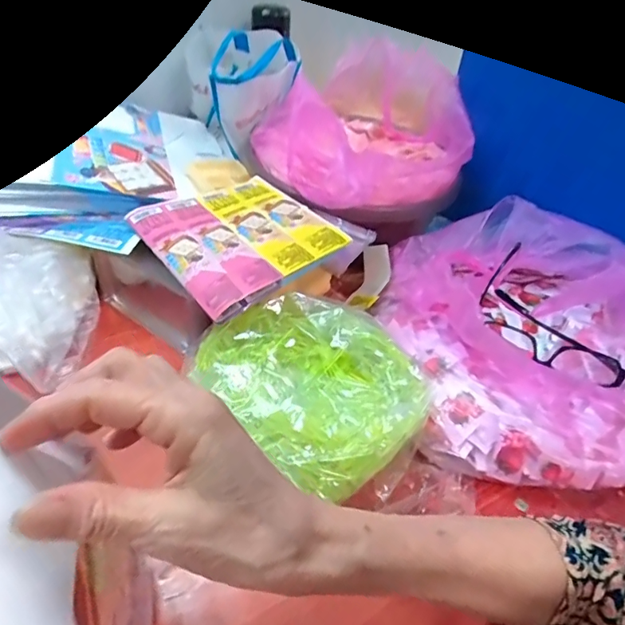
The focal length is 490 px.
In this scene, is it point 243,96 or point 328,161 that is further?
point 243,96

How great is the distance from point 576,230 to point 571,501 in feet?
0.906

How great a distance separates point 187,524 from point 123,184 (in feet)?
1.662

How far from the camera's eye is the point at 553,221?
1.801 ft

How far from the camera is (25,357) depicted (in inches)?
16.98

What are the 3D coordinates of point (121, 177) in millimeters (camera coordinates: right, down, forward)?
(-236, -167, 601)

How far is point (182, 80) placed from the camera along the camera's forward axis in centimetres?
84.2

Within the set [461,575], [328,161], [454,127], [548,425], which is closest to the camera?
[461,575]

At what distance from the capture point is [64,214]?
22.03 inches

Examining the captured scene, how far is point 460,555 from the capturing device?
236mm

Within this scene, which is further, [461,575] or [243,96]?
[243,96]

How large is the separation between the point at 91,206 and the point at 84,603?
48.4 cm

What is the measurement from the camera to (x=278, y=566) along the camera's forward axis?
18.1 cm

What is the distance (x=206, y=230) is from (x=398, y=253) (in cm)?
22.6

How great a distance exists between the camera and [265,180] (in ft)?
1.951

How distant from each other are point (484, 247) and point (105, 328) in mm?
464

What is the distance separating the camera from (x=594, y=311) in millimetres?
542

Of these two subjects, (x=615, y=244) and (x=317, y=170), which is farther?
(x=317, y=170)

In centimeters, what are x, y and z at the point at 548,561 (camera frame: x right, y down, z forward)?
(12.4, 13.1, 25.5)

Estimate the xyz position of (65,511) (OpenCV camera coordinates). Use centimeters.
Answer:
(-8.7, 7.0, 17.2)

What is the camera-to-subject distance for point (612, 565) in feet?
0.850

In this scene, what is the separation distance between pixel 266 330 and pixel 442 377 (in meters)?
0.171

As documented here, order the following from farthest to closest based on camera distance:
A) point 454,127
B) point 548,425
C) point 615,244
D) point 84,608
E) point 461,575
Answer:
point 454,127, point 615,244, point 548,425, point 461,575, point 84,608
